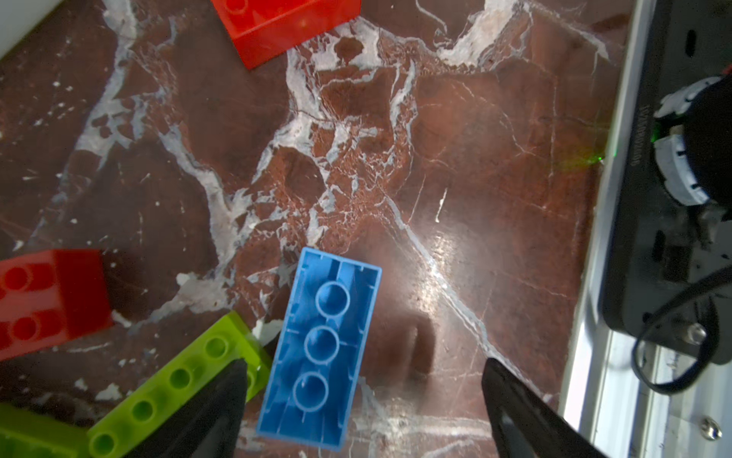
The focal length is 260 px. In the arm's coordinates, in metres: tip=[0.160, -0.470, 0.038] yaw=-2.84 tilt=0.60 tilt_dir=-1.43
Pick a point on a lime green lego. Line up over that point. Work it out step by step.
Lime green lego: at (227, 342)
Going straight down, the gripper lands at: (361, 372)
Gap right in the picture: about -0.054 m
Gap up in the picture: about 0.009 m
Picture right, in the arm's axes = (cos(yaw), sin(yaw)) = (cos(-2.84), sin(-2.84)) = (-0.955, -0.297)
Picture up, in the arm's axes = (-sin(yaw), cos(yaw)) = (0.297, -0.955)
Move = gap right * picture right + gap up * picture up = -0.054 * (-0.955, -0.297) + 0.009 * (0.297, -0.955) = (0.054, 0.007) m
Target = tip + move = (0.160, -0.470) + (0.054, 0.007) = (0.214, -0.463) m
Length of the move = sqrt(0.054^2 + 0.007^2) = 0.054 m
Lined up already (within 0.02 m)? 0.054 >= 0.02, so no
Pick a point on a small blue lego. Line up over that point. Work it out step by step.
Small blue lego: at (311, 388)
Going straight down, the gripper lands at: (361, 372)
Gap right in the picture: about -0.020 m
Gap up in the picture: about -0.005 m
Picture right, in the arm's axes = (cos(yaw), sin(yaw)) = (cos(-2.84), sin(-2.84)) = (-0.955, -0.297)
Picture up, in the arm's axes = (-sin(yaw), cos(yaw)) = (0.297, -0.955)
Move = gap right * picture right + gap up * picture up = -0.020 * (-0.955, -0.297) + (-0.005) * (0.297, -0.955) = (0.018, 0.011) m
Target = tip + move = (0.160, -0.470) + (0.018, 0.011) = (0.178, -0.459) m
Length of the move = sqrt(0.018^2 + 0.011^2) = 0.021 m
Lined up already (within 0.02 m)? 0.021 >= 0.02, so no
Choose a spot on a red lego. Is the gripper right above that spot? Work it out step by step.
Red lego: at (268, 26)
Going straight down, the gripper lands at: (361, 372)
Gap right in the picture: about -0.039 m
Gap up in the picture: about 0.133 m
Picture right, in the arm's axes = (cos(yaw), sin(yaw)) = (cos(-2.84), sin(-2.84)) = (-0.955, -0.297)
Picture up, in the arm's axes = (-sin(yaw), cos(yaw)) = (0.297, -0.955)
Move = gap right * picture right + gap up * picture up = -0.039 * (-0.955, -0.297) + 0.133 * (0.297, -0.955) = (0.077, -0.115) m
Target = tip + move = (0.160, -0.470) + (0.077, -0.115) = (0.237, -0.585) m
Length of the move = sqrt(0.077^2 + (-0.115)^2) = 0.138 m
Lined up (within 0.02 m)? 0.138 >= 0.02, so no
